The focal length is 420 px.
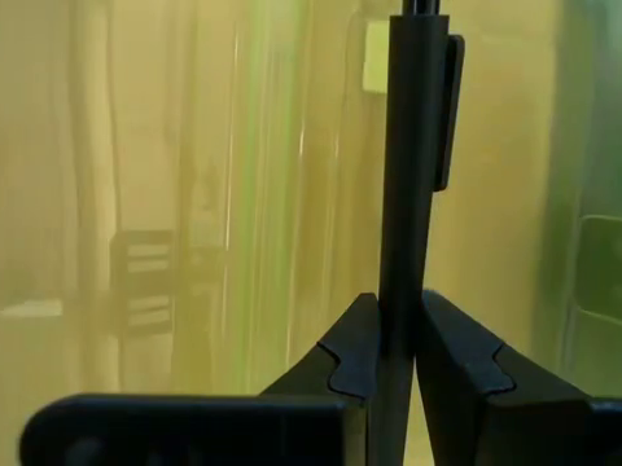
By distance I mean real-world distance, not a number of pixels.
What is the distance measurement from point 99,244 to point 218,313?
0.135 ft

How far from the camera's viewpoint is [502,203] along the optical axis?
0.489 feet

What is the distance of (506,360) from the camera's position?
2.58 inches

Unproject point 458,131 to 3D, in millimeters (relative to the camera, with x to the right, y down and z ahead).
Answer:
(51, -35, 143)

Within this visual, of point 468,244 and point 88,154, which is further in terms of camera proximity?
point 468,244

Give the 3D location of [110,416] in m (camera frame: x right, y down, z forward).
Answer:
(-0.017, 0.016, 0.036)

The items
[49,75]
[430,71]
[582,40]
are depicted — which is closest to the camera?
[430,71]

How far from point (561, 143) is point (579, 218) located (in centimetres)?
3.1

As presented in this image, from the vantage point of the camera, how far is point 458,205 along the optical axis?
147 millimetres

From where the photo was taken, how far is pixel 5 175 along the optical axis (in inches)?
4.85

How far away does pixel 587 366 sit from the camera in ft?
0.519

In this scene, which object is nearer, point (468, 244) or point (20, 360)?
point (20, 360)

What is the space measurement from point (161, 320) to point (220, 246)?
3.0 cm

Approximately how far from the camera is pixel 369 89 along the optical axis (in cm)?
13.3

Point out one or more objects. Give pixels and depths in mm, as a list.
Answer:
- thin black pen [411, 194]: 80 mm

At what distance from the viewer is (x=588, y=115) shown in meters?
0.149

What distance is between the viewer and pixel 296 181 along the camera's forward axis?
134 millimetres
